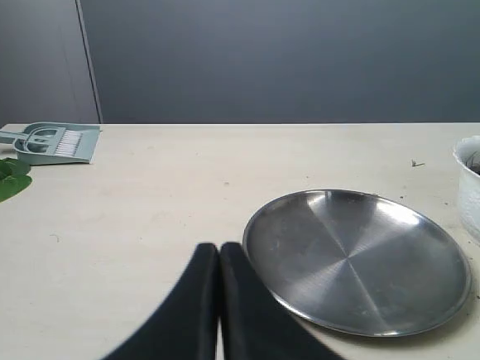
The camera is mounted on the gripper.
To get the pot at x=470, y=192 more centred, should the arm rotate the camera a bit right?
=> yes
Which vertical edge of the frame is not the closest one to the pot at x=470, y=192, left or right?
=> left
